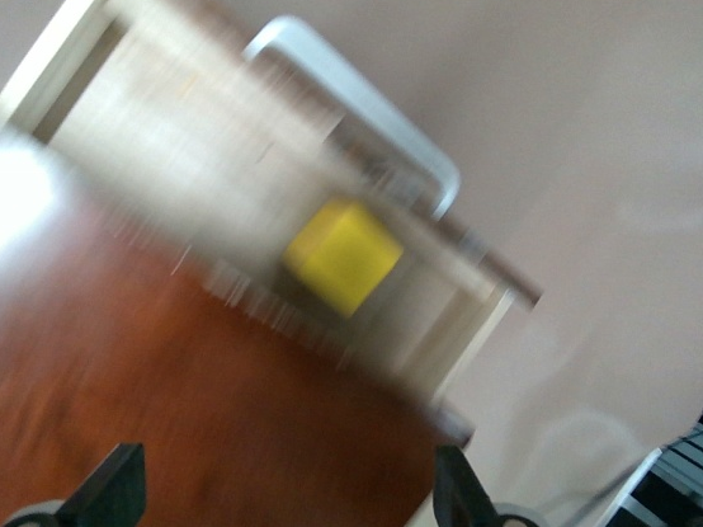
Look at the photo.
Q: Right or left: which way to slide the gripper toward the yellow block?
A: right
